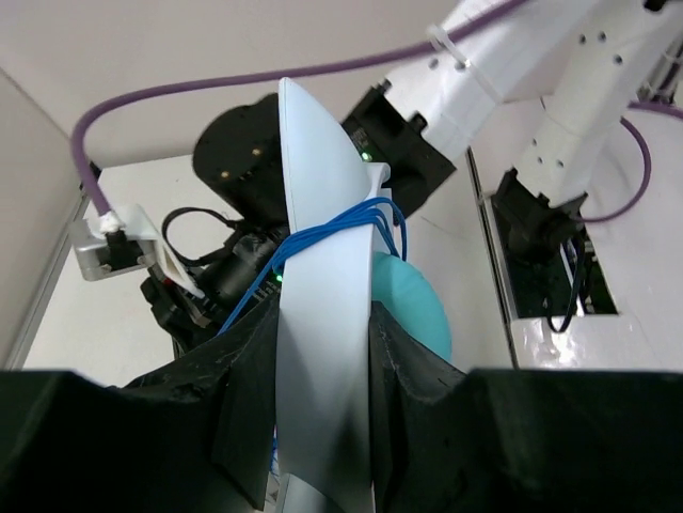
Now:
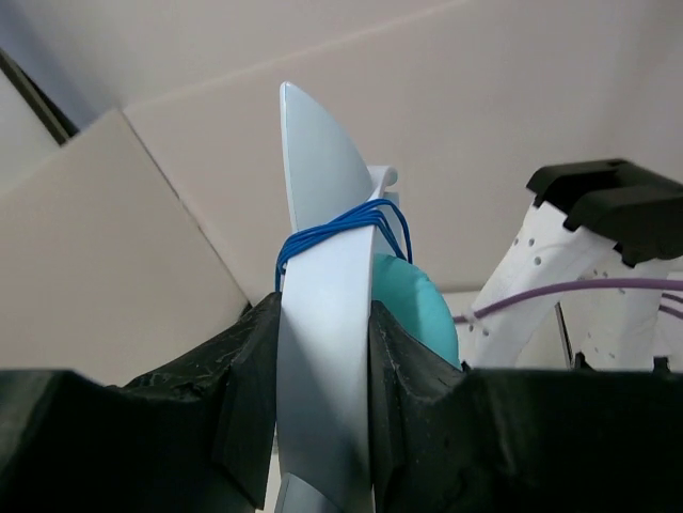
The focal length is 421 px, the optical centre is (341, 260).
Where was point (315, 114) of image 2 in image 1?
moved
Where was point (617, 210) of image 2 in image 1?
moved
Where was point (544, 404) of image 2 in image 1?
on the gripper
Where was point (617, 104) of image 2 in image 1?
out of view
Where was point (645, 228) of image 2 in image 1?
moved
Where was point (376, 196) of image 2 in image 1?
moved
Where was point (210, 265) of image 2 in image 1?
[14, 106]
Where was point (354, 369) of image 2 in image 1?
moved
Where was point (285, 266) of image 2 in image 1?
moved
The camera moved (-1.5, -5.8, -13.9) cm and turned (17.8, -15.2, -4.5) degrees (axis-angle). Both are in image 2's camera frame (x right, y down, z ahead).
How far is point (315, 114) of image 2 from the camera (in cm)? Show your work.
Same point in image 1: it moved, so can't triangulate
Estimated depth ≈ 13.5 cm
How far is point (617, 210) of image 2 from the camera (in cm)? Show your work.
Same point in image 1: it moved, so can't triangulate
Estimated depth ≈ 31.1 cm
